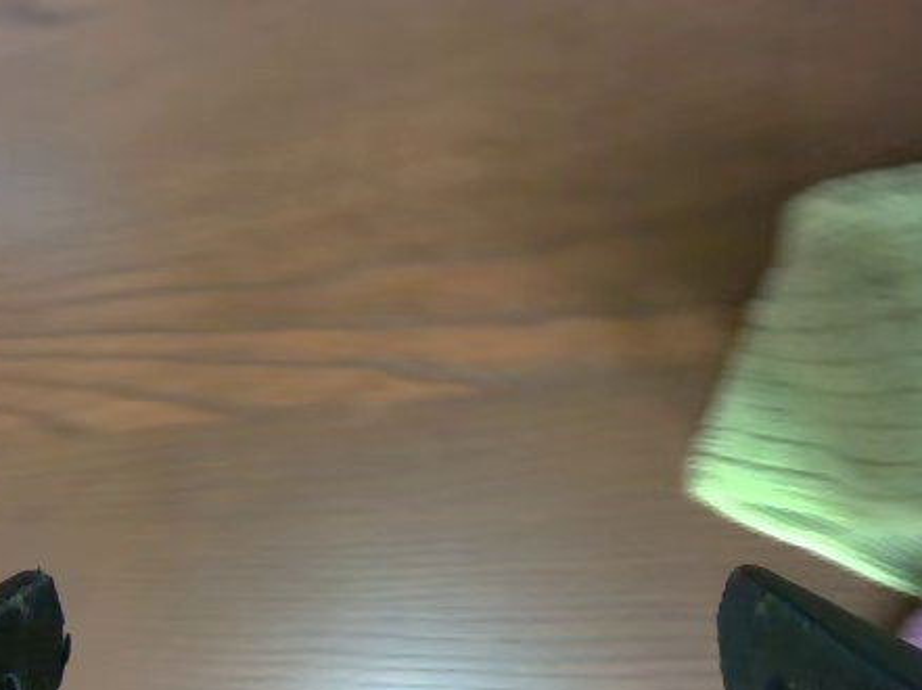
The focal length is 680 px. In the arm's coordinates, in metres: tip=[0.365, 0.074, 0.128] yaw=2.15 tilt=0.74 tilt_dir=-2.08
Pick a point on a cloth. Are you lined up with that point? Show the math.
Cloth: pixel (877, 440)
Where the gripper would land if lowered vertically: (548, 566)
Offset right in the image ≈ 0.091 m
Offset up in the image ≈ 0.036 m
Image right, in the arm's axes = (cos(yaw), sin(yaw)) = (cos(2.15), sin(2.15)) = (-0.547, 0.837)
Image up, in the arm's axes = (-sin(yaw), cos(yaw)) = (-0.837, -0.547)
Move = offset right * image right + offset up * image up = 0.091 * (-0.547, 0.837) + 0.036 * (-0.837, -0.547) = (-0.080, 0.056) m
Goal = tip + move = (0.365, 0.074) + (-0.080, 0.056) = (0.285, 0.130) m
Length of the move = sqrt((-0.080)^2 + 0.056^2) = 0.098 m
Lined up (within 0.02 m)? 0.098 >= 0.02, so no
